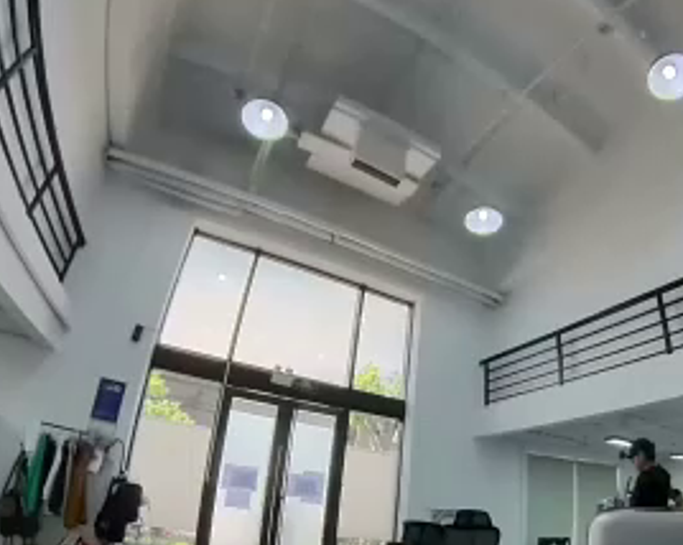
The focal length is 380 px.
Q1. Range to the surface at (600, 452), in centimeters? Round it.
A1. roughly 590 centimeters

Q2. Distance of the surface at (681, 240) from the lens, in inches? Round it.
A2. roughly 138 inches

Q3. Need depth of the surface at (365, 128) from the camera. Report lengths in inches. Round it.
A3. roughly 185 inches

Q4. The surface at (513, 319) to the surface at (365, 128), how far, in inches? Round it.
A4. roughly 143 inches

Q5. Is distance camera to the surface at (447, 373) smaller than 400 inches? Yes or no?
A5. yes

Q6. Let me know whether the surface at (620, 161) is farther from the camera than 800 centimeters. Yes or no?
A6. no

